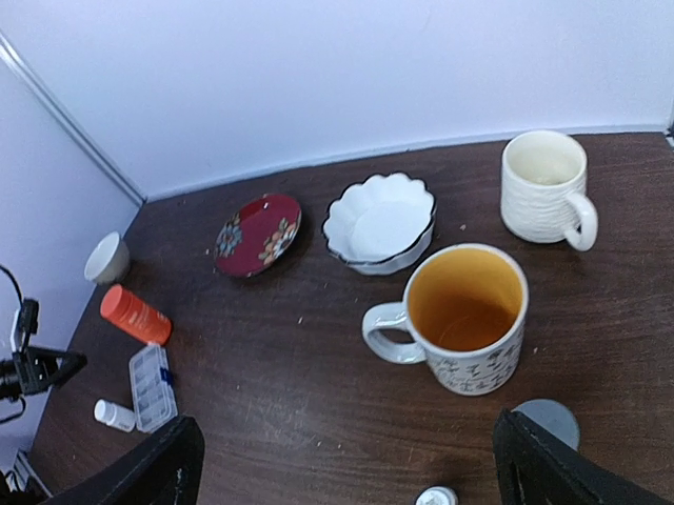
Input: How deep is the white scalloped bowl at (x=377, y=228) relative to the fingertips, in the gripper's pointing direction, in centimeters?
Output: 36.0 centimeters.
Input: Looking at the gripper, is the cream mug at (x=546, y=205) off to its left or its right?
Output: Right.
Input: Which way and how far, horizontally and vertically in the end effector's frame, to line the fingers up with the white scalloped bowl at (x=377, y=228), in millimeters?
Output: 42 millimeters right / 68 millimeters down.
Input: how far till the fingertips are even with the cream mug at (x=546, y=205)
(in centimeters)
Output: 24.0 centimeters.
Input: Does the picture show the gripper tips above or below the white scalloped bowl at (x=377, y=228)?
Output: Below.
